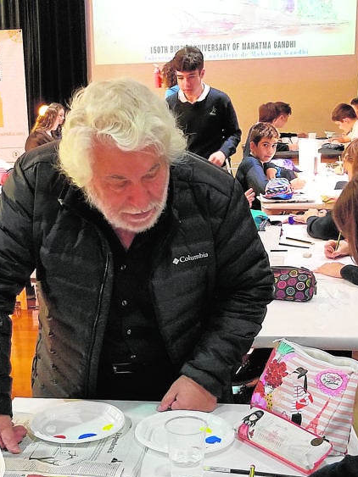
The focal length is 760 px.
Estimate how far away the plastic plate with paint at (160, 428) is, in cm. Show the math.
Opposite edges: (134, 430), (234, 434)
True span ~ 22.1 cm
Span in pixels = sqrt((234 - 134)**2 + (434 - 430)**2) = 100 px
Depth = focal length * true span / span in pixels = 760 * 22.1 / 100 = 168.0 cm
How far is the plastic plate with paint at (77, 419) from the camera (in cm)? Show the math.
Opposite edges: (28, 421), (126, 421)
True span ~ 22.6 cm
Span in pixels = 126 - 28 = 98 px
Depth = focal length * true span / span in pixels = 760 * 22.6 / 98 = 175.3 cm
